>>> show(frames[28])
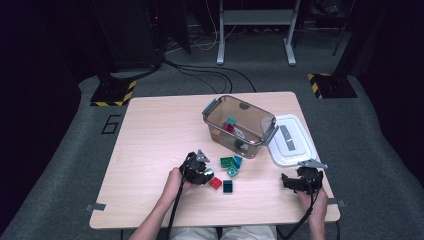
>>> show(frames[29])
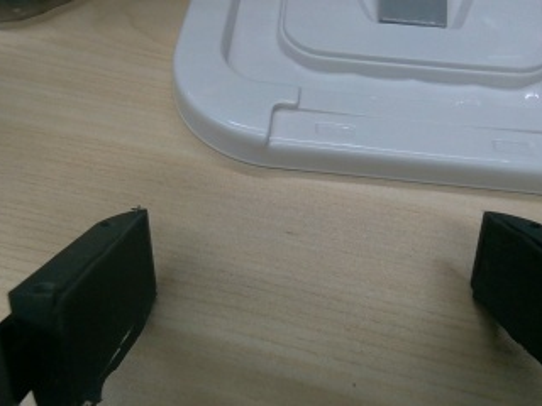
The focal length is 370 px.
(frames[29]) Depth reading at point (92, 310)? 6.2 cm.
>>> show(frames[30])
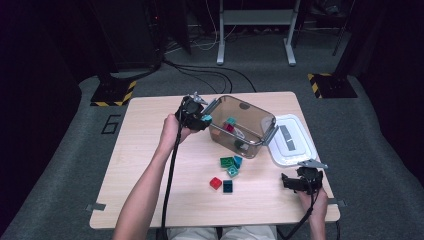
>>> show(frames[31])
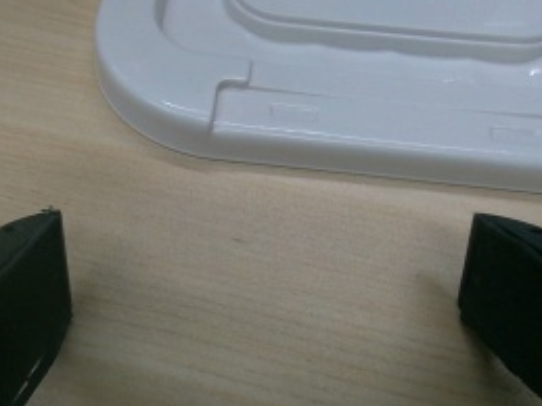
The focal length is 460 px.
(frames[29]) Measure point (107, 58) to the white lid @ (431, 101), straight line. 12.1 cm.
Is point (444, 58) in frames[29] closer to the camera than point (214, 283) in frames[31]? No.
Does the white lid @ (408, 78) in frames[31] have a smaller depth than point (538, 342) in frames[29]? No.
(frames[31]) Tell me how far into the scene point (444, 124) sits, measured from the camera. 11.6 cm.
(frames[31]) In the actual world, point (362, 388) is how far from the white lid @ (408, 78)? 8.2 cm.
